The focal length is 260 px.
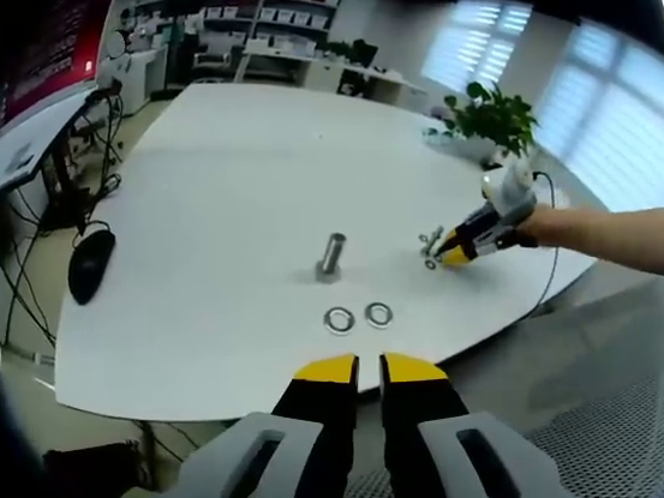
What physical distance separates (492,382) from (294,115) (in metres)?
0.830

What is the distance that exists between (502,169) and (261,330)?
0.370 metres

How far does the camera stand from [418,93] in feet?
10.015

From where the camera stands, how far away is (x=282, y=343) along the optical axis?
255 mm

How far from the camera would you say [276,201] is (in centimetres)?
41.2

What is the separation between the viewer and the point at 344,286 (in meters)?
0.326

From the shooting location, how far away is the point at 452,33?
8.779ft

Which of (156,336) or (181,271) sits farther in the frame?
(181,271)

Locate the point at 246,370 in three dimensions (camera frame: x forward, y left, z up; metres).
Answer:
(0.225, 0.088, -0.120)

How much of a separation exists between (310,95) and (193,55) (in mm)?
4011

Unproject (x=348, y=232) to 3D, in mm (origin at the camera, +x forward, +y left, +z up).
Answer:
(400, -26, 26)

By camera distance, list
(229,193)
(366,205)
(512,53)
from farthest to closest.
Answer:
1. (512,53)
2. (366,205)
3. (229,193)

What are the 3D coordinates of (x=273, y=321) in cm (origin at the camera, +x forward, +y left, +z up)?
(27.0, 6.6, -7.9)

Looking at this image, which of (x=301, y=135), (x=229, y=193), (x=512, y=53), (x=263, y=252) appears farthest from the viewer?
(x=512, y=53)

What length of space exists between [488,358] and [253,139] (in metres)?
0.635

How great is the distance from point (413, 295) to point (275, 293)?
7.35 inches

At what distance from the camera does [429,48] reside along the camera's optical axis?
3200 mm

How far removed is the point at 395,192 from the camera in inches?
20.67

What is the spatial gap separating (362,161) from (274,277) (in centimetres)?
39.9

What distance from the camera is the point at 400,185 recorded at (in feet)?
1.821

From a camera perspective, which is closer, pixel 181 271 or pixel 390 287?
pixel 181 271

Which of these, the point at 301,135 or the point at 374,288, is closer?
the point at 374,288

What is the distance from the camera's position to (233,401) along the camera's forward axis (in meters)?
0.199
